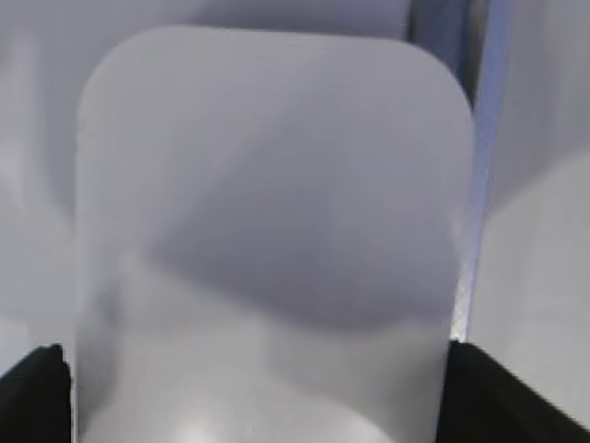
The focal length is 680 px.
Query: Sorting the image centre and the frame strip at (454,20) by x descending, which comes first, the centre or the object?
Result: the object
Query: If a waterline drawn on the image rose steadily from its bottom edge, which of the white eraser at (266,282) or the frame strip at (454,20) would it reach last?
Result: the frame strip
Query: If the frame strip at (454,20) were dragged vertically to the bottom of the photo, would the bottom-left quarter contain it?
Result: no
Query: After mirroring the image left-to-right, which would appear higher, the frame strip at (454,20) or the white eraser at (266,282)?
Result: the frame strip
